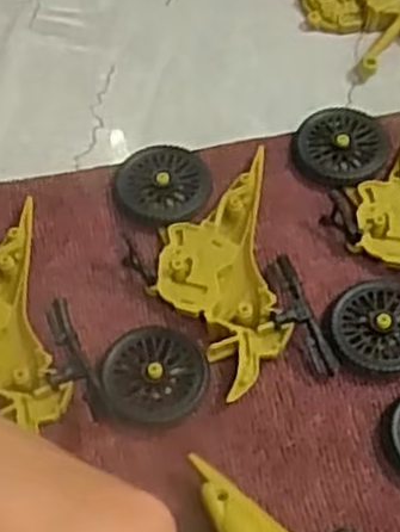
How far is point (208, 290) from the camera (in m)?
0.313
